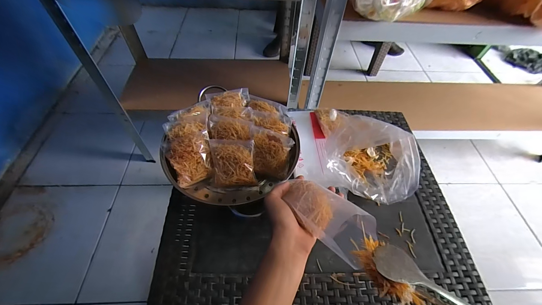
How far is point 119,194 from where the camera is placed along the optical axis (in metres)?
0.89

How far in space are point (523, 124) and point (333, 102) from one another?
2.790ft

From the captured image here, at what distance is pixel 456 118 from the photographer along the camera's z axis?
3.744 ft

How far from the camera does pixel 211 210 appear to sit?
1.430 ft

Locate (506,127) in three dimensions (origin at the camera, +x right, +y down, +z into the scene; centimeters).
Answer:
(107.6, -11.2, 107.8)

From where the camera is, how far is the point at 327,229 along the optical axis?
332 millimetres

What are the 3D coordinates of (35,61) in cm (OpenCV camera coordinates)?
(-110.0, -42.4, 110.0)

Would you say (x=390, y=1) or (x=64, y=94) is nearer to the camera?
(x=390, y=1)

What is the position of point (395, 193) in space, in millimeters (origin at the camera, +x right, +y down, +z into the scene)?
(237, 78, 448)

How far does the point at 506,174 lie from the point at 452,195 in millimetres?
312

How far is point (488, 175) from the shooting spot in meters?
1.07

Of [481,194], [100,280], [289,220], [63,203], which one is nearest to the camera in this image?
[289,220]

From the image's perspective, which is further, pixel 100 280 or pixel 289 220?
pixel 100 280

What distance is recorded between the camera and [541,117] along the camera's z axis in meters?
1.04

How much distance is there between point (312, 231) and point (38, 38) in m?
1.51

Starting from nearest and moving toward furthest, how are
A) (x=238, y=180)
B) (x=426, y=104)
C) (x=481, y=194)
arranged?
(x=238, y=180)
(x=481, y=194)
(x=426, y=104)

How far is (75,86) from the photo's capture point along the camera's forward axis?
3.944 ft

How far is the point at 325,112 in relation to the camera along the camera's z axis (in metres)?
0.56

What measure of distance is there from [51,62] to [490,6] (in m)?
1.74

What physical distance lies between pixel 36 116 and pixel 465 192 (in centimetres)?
197.6

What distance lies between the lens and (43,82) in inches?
44.72

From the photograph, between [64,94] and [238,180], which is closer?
[238,180]

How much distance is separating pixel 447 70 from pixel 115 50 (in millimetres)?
2146
